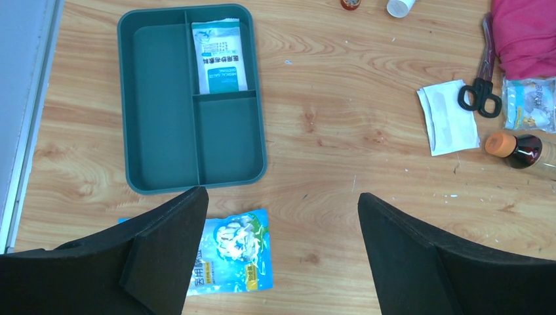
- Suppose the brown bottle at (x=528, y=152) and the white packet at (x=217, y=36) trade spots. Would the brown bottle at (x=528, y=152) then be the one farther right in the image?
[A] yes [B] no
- [B]
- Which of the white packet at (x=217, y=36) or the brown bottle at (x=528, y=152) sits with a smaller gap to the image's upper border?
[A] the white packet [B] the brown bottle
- [A]
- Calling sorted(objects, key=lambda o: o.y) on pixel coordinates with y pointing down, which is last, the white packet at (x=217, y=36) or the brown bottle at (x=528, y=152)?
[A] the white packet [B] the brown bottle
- [B]
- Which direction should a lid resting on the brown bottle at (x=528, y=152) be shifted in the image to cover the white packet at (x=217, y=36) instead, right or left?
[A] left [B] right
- [A]
